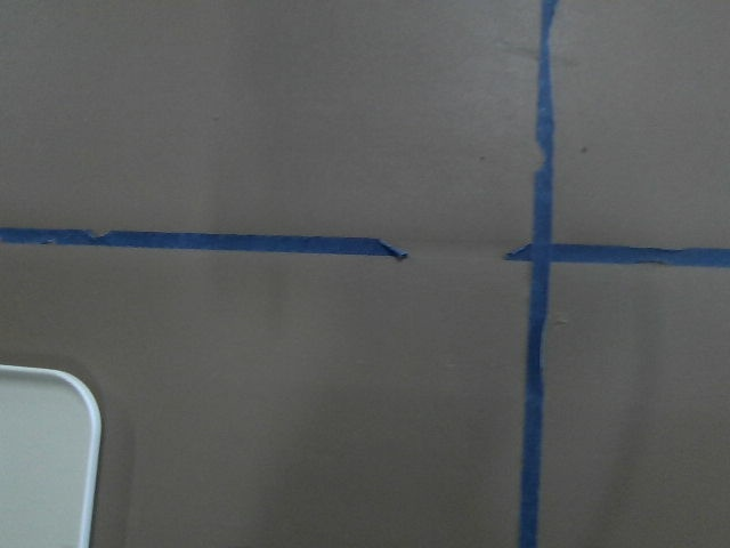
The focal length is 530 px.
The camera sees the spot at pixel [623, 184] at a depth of 28.8 cm.
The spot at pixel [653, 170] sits 28.7 cm from the camera.
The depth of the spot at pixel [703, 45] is 28.8 cm.
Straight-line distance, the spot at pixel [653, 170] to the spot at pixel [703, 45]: 7.5 cm.
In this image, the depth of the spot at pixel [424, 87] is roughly 30.8 cm.
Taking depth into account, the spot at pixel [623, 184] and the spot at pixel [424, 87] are 12.4 cm apart.
